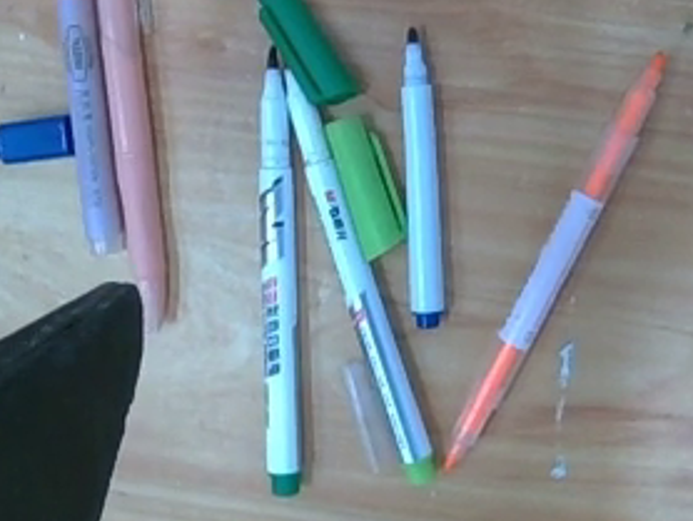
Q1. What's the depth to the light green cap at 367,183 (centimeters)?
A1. That's 28.3cm.

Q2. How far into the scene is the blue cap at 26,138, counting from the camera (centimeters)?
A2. The camera is 30.5cm from the blue cap at 26,138.

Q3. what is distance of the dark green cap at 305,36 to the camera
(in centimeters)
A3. 28.1cm.

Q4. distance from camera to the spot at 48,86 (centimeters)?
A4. Its depth is about 31.3cm.

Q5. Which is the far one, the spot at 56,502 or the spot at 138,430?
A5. The spot at 138,430 is further away.

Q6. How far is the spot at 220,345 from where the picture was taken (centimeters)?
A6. The camera is 31.1cm from the spot at 220,345.

